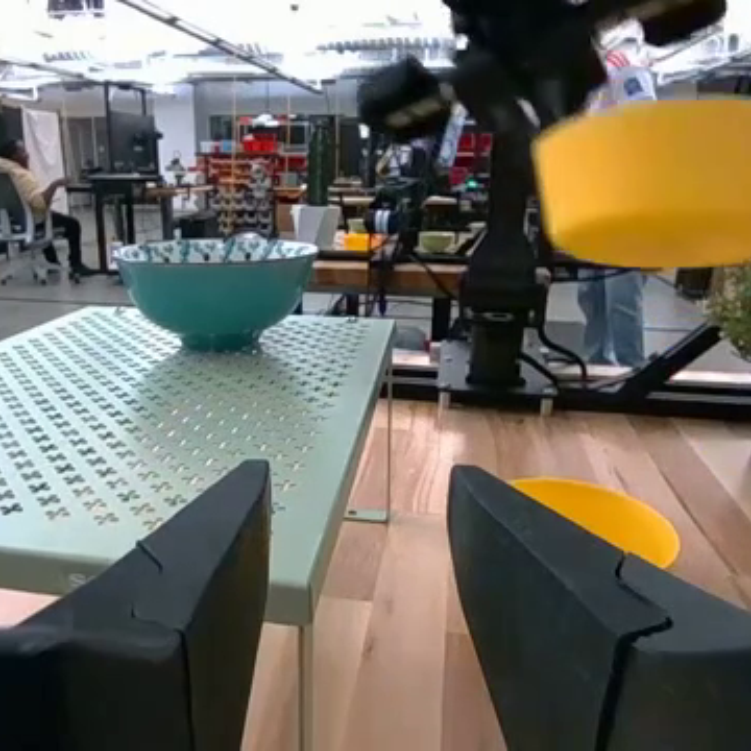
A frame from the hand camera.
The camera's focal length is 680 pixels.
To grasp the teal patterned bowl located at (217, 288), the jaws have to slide left.
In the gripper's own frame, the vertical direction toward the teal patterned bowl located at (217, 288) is down.
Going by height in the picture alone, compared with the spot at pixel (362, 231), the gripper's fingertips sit lower.
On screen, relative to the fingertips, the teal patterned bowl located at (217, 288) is higher.
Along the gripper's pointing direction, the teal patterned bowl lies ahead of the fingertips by 268 millimetres.
